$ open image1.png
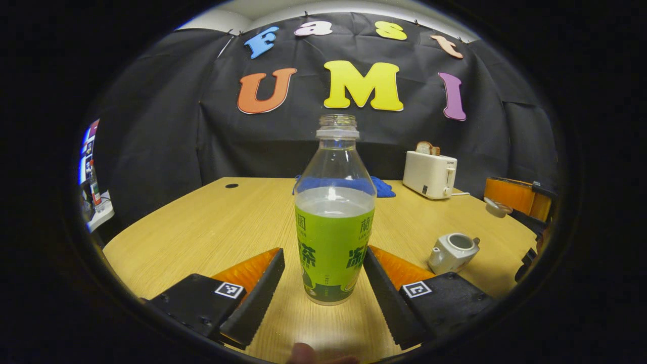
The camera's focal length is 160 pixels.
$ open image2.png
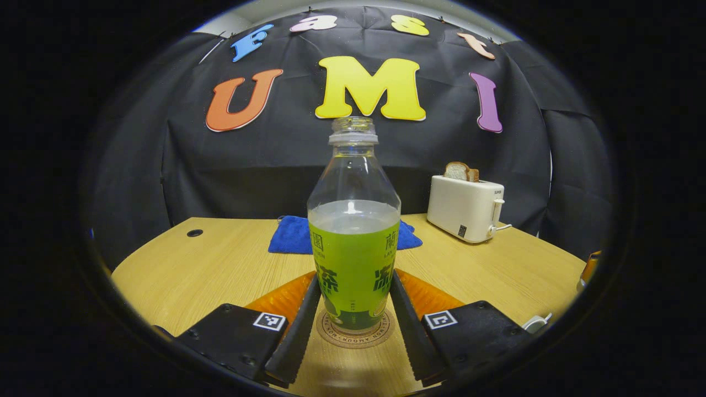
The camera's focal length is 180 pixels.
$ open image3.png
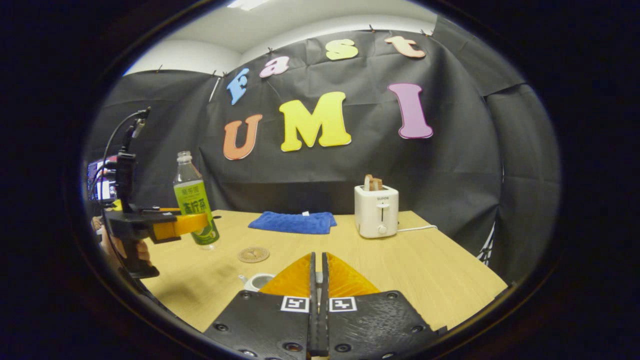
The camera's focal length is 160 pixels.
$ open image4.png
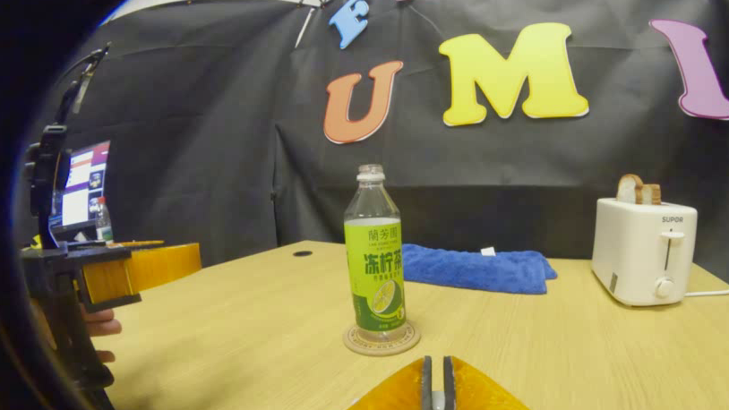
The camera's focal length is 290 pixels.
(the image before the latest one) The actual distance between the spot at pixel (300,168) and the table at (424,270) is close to 26.4 inches.
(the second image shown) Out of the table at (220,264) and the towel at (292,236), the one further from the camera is the towel.
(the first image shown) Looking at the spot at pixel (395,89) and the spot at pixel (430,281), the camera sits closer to the spot at pixel (430,281).
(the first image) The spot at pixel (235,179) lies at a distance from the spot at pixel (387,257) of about 26.4 inches.
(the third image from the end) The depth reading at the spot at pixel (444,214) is 16.4 inches.
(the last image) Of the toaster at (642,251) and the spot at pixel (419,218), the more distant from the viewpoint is the spot at pixel (419,218).
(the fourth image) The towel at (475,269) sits 19.1 inches from the camera.
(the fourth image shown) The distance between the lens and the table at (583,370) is 6.2 inches.
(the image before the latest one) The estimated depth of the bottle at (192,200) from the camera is 7.6 inches.
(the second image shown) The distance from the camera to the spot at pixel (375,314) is 4.6 inches.
